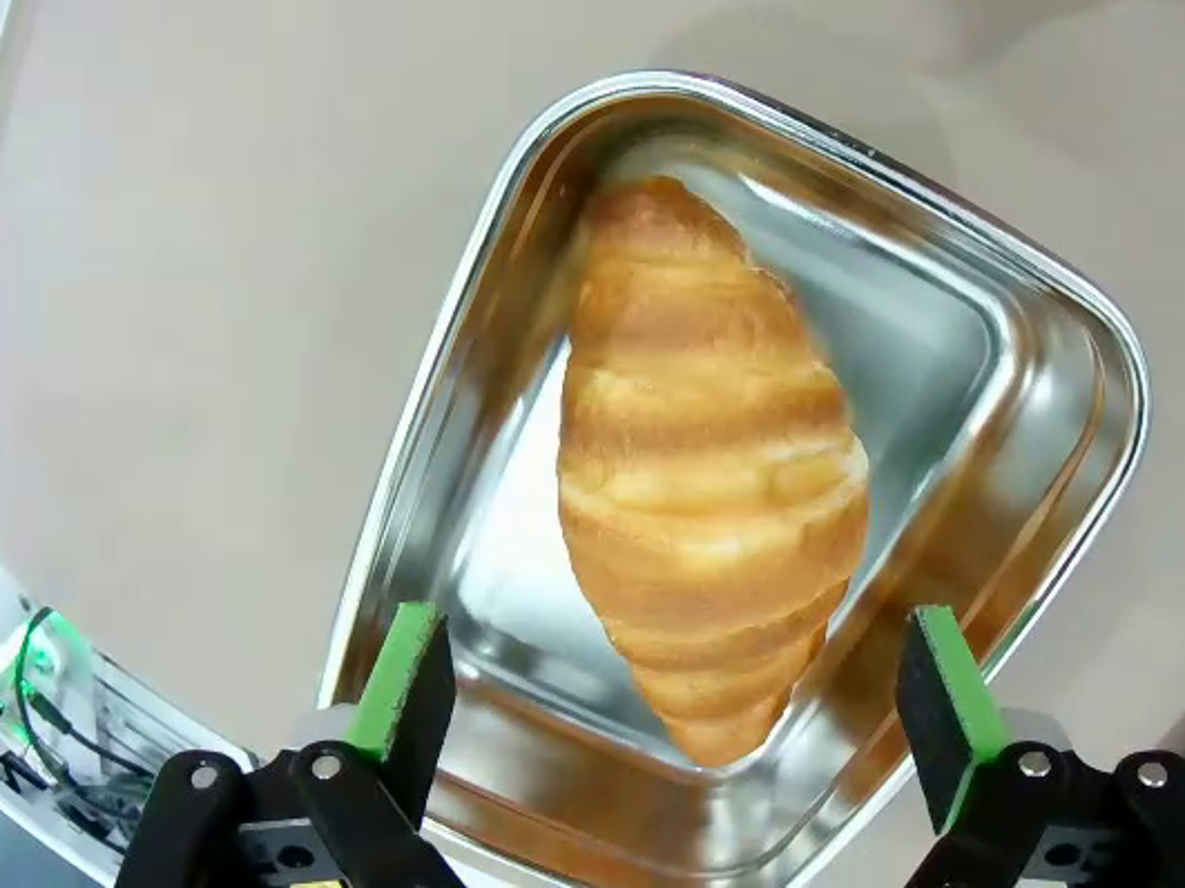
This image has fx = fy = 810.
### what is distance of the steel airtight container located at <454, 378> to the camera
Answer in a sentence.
The steel airtight container located at <454, 378> lies at roughly 15.1 cm from the camera.

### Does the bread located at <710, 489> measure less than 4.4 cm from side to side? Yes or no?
No.

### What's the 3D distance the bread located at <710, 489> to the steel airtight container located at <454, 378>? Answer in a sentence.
Between the bread located at <710, 489> and the steel airtight container located at <454, 378>, the distance is 5.4 cm.

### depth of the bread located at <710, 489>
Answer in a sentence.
The bread located at <710, 489> has a depth from the camera of 15.5 cm.

